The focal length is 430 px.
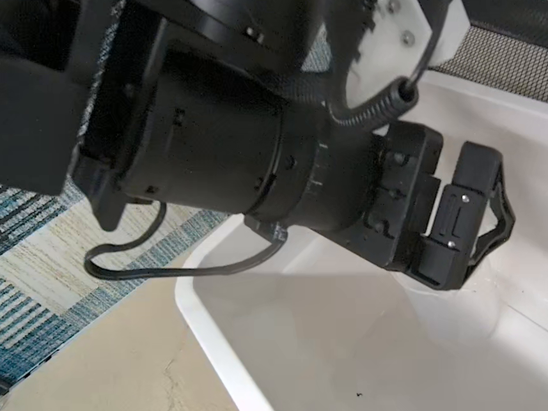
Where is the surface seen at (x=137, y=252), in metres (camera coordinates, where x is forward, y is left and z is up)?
(0.676, 0.186, -0.064)

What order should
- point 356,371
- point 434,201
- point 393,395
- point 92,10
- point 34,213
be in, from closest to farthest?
point 92,10
point 434,201
point 393,395
point 356,371
point 34,213

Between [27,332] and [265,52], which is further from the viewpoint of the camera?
[27,332]

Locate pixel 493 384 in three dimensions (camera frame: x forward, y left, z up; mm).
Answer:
(305, -171, -131)

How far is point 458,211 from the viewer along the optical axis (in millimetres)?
190

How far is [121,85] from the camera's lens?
15.4 centimetres

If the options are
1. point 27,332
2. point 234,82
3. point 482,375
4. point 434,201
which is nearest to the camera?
point 234,82

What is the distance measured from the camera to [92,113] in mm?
157

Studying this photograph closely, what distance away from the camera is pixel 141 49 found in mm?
148

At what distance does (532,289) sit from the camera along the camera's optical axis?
0.331m

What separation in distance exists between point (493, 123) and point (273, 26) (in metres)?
0.198

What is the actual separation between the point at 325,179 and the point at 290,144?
2.3cm

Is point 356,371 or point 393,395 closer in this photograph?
point 393,395

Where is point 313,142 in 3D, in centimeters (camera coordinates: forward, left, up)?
(18.3, -1.8, 2.4)

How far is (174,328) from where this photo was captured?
1.746 ft

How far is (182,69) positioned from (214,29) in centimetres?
1.8

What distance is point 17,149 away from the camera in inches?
5.32

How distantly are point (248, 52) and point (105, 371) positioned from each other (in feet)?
1.603

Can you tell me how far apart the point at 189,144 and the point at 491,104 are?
0.689ft

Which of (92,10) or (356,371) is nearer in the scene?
(92,10)

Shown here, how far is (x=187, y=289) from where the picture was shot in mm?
287

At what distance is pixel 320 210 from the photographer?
0.195 metres
